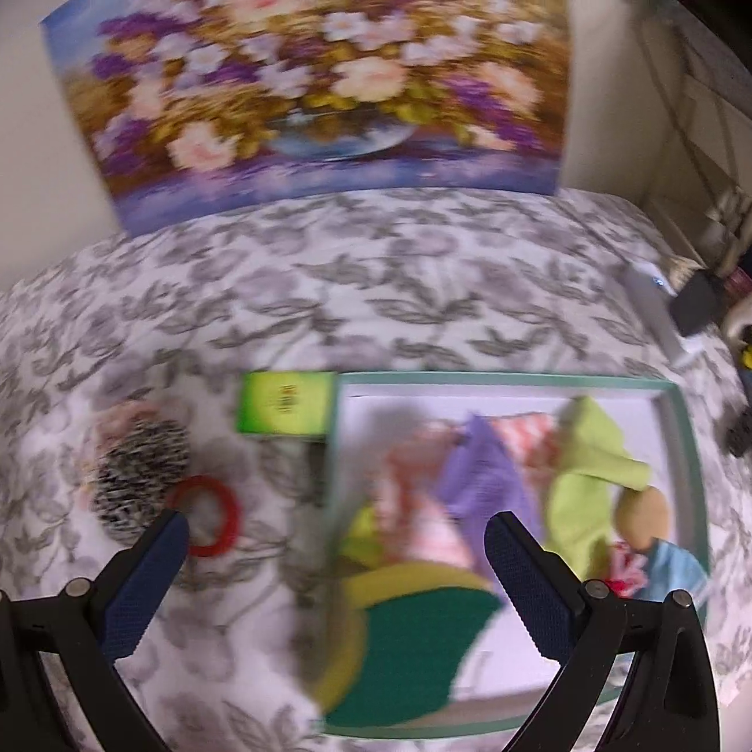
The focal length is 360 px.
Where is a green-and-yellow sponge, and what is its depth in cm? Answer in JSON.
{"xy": [419, 648], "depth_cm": 13.0}
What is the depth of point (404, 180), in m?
0.36
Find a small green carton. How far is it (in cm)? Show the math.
Location: (286, 403)
Edges: (239, 398), (333, 407)
Span in the image = sqrt((333 - 239)^2 + (407 - 398)^2) = 94 px
Actual span ≈ 6.6 cm
Depth = focal length * actual span / span in the image = 360 * 6.6 / 94 = 25.3 cm
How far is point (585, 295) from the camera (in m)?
0.27
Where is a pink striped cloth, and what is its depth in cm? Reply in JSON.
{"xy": [408, 485], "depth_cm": 19.2}
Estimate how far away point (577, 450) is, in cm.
18.8
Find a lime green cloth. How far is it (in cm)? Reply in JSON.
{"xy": [591, 463], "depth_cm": 18.1}
